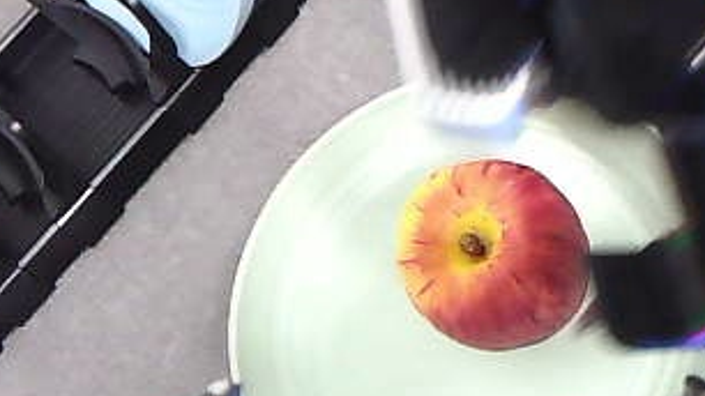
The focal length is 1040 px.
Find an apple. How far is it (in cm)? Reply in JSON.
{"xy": [491, 238], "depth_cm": 32.1}
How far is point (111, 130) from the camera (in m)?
0.503
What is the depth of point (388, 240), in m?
0.453
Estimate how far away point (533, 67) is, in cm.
21.2
